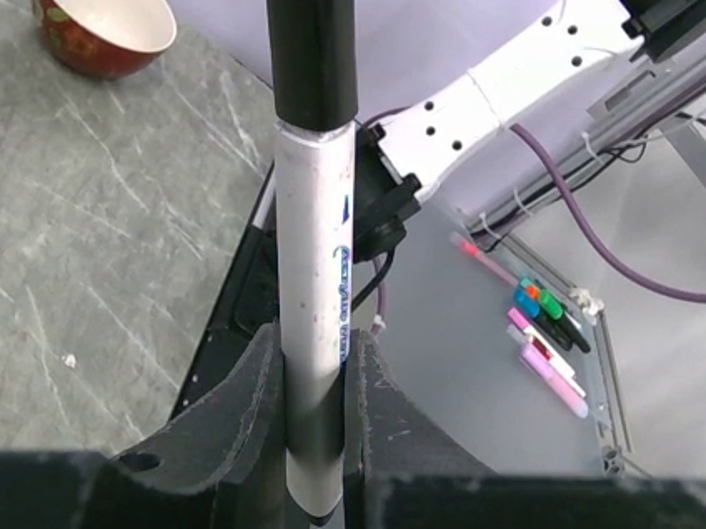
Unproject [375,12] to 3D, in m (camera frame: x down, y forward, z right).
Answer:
(-0.279, 0.720, 0.025)

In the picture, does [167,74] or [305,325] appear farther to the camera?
[167,74]

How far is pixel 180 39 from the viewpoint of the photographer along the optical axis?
668mm

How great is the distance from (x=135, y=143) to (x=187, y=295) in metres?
0.15

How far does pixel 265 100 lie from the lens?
71.1 cm

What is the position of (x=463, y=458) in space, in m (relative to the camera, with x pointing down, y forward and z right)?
(0.023, 0.076, 0.013)

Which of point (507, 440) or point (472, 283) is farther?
point (472, 283)

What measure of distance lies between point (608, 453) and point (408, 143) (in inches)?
20.10

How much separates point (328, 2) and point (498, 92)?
39.9 centimetres

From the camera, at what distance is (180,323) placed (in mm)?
475

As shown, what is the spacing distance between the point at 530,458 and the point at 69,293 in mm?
477

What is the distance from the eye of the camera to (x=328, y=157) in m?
0.09

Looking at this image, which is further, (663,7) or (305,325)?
(663,7)

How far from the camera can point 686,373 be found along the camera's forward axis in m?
1.14

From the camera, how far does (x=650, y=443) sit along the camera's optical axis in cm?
125.5

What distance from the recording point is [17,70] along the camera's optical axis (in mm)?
502

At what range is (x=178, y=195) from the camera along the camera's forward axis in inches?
21.48

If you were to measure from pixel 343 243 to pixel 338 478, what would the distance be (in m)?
0.05

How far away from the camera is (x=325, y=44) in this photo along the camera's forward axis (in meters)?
0.09

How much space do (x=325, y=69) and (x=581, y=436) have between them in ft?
2.50

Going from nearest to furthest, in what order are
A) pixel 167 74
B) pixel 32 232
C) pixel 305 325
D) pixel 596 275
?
pixel 305 325 → pixel 32 232 → pixel 167 74 → pixel 596 275

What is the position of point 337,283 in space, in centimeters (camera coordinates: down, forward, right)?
(0.3, 10.7, -0.3)

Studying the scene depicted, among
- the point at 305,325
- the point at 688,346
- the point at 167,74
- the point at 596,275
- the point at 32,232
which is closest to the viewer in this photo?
the point at 305,325
